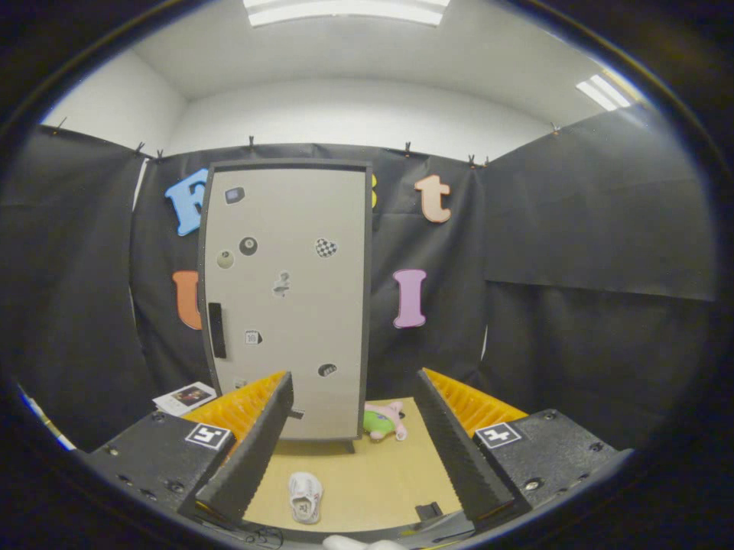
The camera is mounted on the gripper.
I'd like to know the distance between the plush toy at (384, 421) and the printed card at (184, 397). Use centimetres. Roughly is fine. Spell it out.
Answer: Seventy-five centimetres.
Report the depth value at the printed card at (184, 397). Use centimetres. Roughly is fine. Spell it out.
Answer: Sixty-four centimetres.
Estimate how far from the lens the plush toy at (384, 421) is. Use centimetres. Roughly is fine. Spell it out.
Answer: Seventy-two centimetres.
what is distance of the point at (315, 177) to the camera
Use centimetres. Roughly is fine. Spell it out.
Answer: Fifty-two centimetres.
